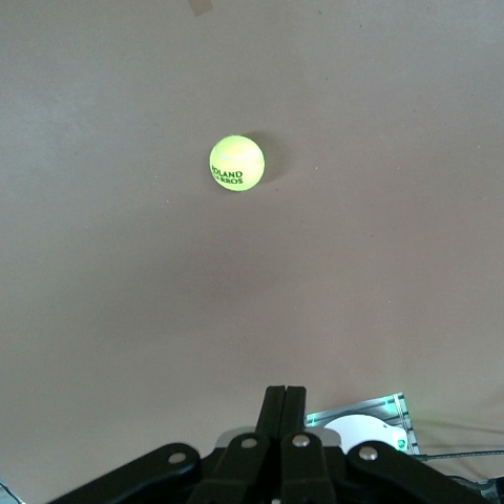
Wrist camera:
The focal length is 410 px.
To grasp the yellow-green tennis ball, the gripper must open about 6 cm.
